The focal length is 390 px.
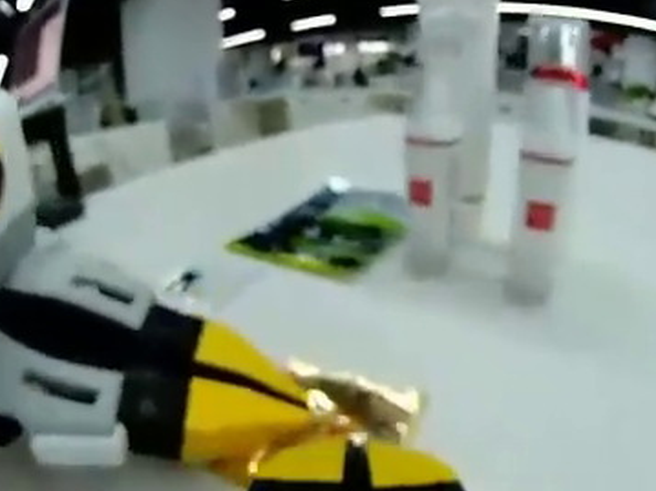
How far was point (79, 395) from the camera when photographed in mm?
98

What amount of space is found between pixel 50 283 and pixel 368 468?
0.125 m

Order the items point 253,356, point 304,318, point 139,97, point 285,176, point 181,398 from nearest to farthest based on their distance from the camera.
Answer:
point 181,398 < point 253,356 < point 304,318 < point 285,176 < point 139,97

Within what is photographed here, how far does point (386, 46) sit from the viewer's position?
462.5 centimetres

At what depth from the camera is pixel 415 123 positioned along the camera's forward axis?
0.694 ft

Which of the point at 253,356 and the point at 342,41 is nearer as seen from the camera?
the point at 253,356

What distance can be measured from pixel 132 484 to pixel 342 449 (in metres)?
0.092

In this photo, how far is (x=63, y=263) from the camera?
0.126 m

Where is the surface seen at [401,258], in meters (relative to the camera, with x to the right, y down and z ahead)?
(0.052, 0.009, 0.272)

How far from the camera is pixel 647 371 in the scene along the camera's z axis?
0.138 metres

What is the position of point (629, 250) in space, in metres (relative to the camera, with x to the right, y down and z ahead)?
(0.249, 0.000, 0.252)

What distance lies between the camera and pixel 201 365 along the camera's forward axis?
12.5 cm

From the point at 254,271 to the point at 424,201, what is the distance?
0.420 ft

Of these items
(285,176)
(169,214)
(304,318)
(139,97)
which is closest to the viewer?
(304,318)

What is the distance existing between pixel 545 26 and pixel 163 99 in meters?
4.574

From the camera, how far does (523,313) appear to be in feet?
0.648

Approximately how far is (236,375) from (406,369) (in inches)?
3.20

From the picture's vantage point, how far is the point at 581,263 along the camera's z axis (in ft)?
0.794

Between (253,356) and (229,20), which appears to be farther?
(229,20)

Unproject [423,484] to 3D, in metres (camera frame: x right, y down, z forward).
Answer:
(0.022, 0.058, 0.079)

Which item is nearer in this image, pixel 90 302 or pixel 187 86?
pixel 90 302

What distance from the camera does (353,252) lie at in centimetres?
27.9

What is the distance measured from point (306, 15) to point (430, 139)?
17.542 feet
